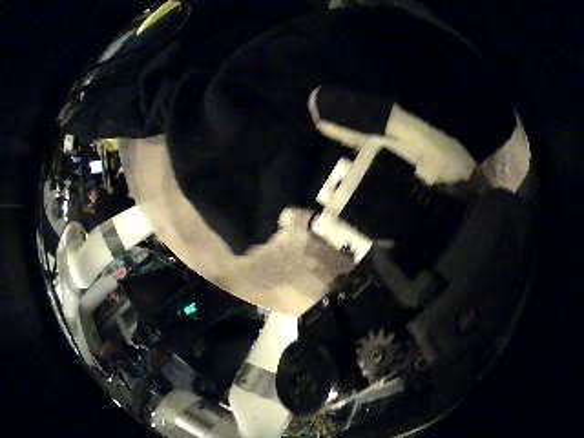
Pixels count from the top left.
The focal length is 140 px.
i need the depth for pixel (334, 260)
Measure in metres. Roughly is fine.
0.08 metres.
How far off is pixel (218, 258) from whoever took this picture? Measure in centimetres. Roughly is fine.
12 centimetres.
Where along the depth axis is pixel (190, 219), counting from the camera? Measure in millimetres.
114 millimetres.
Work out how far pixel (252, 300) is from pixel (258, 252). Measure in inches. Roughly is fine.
3 inches.
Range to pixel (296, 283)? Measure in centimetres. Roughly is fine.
10 centimetres.
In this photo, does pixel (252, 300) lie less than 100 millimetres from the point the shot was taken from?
No.
